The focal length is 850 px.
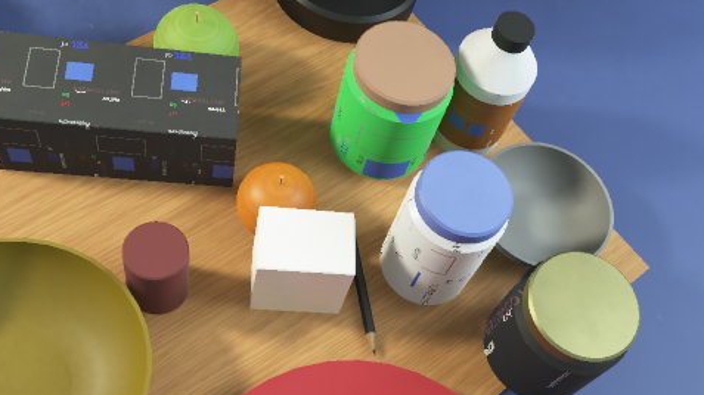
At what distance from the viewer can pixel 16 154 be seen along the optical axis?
63.8 centimetres

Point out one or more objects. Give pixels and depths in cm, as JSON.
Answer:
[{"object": "cylinder", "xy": [157, 267], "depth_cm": 57.1}, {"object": "jar", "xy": [391, 99], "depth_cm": 61.7}]

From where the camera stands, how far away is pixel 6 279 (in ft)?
1.957

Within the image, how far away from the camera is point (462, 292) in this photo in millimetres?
674

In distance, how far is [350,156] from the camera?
69.2 cm

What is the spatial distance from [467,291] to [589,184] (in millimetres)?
143

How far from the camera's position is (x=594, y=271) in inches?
23.26

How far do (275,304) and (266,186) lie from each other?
8.7 centimetres

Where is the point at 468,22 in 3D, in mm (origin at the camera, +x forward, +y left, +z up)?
(816, -112, 166)

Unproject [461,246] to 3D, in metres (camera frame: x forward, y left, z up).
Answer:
(0.572, -0.074, -0.033)

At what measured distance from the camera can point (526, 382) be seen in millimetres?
610

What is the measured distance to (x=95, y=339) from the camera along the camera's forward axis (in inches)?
23.47

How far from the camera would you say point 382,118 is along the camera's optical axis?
2.072 feet
